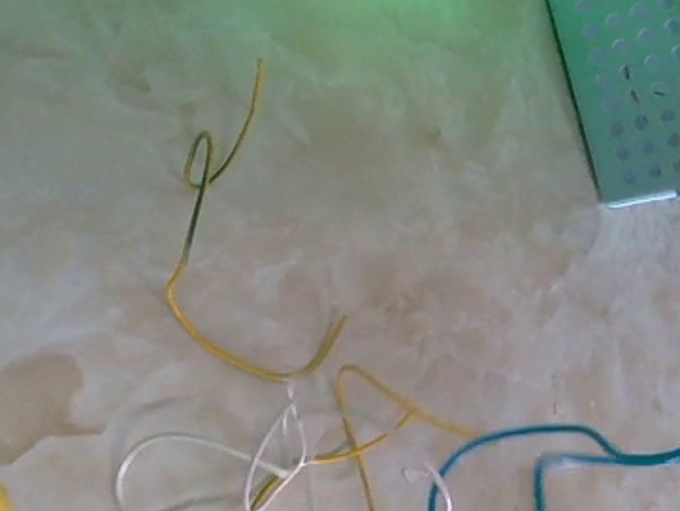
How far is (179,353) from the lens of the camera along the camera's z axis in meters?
0.241

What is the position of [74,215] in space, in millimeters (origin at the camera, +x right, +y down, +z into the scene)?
(-80, -12, 225)

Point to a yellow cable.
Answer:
(204, 336)

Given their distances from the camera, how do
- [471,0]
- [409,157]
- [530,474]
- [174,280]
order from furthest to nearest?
[471,0] > [530,474] > [409,157] > [174,280]

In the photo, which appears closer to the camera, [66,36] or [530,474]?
[66,36]

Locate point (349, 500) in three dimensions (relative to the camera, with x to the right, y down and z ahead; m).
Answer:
(0.004, 0.092, 0.279)

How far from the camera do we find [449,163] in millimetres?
356

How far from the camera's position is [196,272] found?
0.821 feet

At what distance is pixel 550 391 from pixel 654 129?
161 mm

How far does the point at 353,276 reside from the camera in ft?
0.981

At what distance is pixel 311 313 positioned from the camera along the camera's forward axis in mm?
281

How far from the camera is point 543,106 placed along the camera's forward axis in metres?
0.426

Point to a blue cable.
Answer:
(611,453)

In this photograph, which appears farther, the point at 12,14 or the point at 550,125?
the point at 550,125

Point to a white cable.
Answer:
(178,481)

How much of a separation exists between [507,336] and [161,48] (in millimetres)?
212

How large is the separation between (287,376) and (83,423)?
0.076 metres

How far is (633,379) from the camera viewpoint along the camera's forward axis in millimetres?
446

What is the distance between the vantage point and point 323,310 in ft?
0.937

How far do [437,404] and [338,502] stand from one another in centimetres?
6.9
